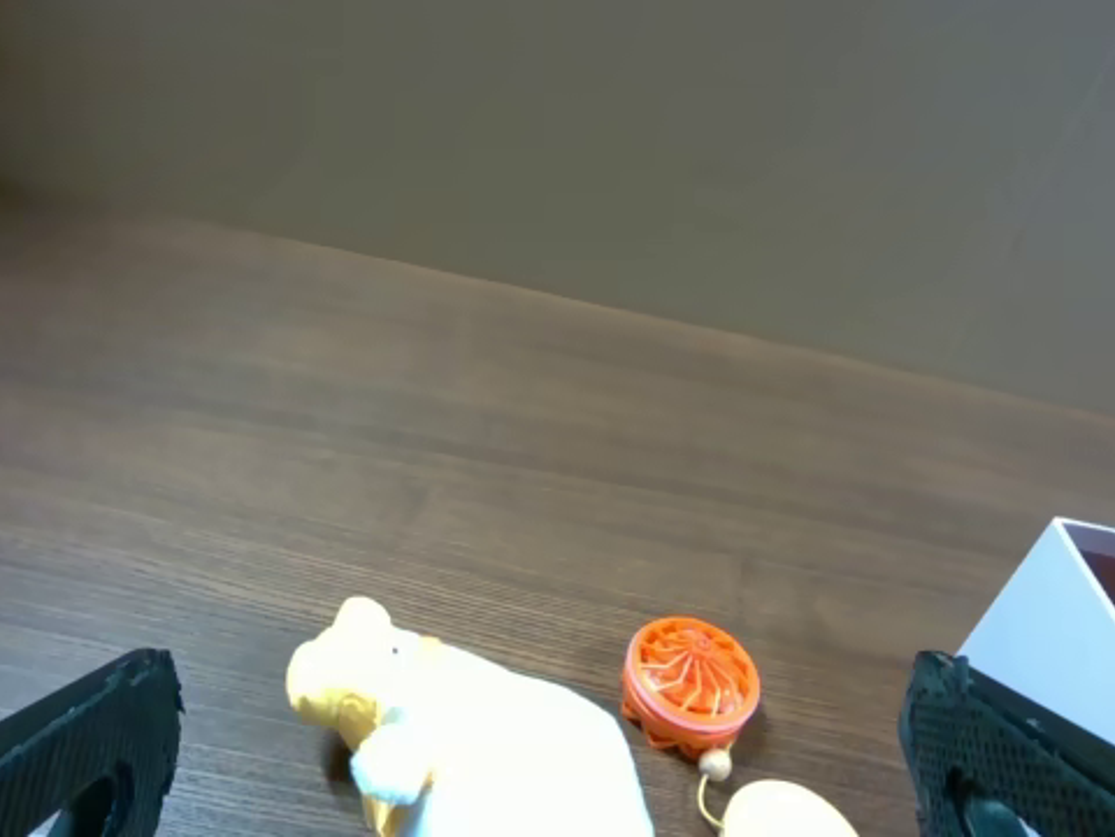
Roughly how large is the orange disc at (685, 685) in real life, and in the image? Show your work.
Actual size ≈ 5.2 cm
Edge pixels: (623, 667), (757, 706)
Size in the image = √((757 - 623)² + (706 - 667)²) = 140 px
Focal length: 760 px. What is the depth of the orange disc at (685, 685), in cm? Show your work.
Distance from the camera = focal length · actual size / size in the image = 760 · 5.2 / 140 = 28.2 cm
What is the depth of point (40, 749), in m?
0.070
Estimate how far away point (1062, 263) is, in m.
0.558
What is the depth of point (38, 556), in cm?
31.2
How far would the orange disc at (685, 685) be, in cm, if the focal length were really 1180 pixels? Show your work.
Distance from the camera = focal length · actual size / size in the image = 1180 · 5.2 / 140 = 43.8 cm
